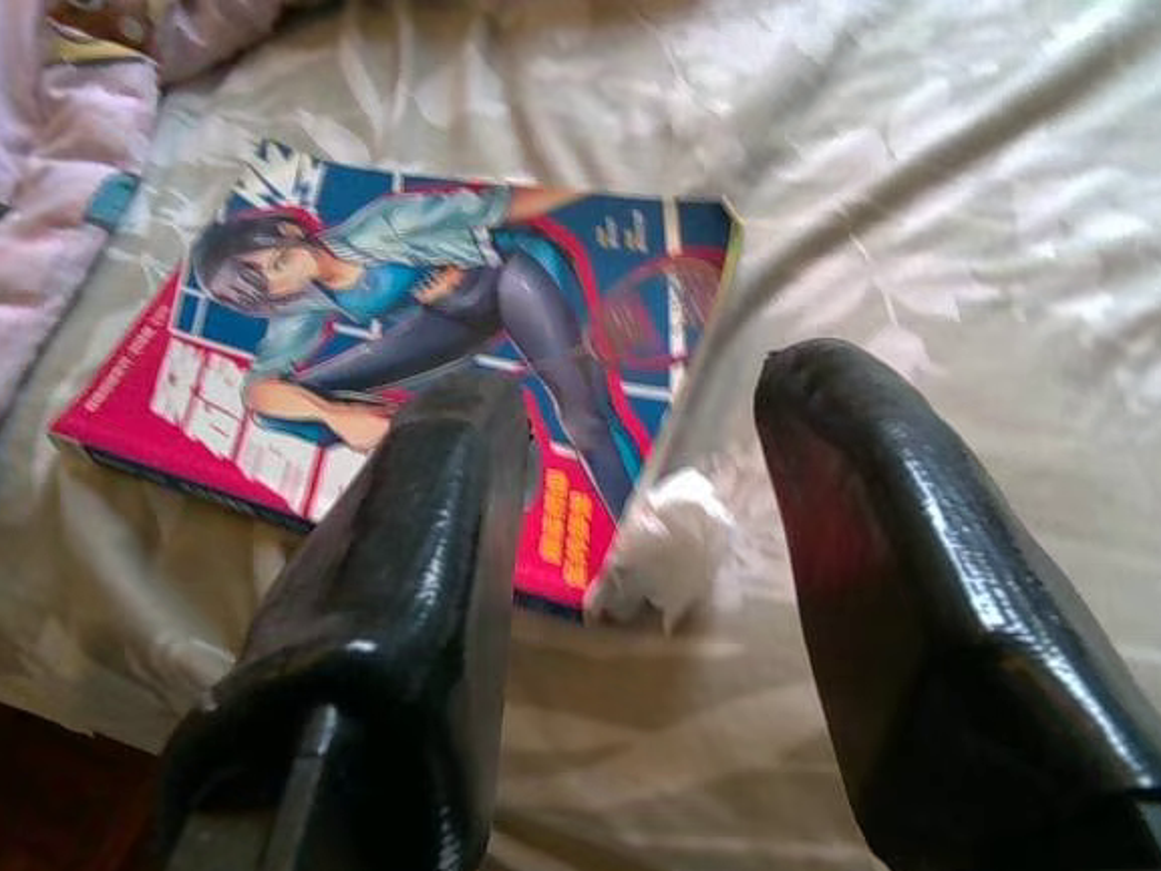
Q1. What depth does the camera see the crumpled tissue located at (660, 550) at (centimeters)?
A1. Roughly 22.6cm.

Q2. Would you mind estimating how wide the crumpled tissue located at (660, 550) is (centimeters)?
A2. I'd estimate 3.1cm.

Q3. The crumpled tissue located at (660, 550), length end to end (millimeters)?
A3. About 45mm.

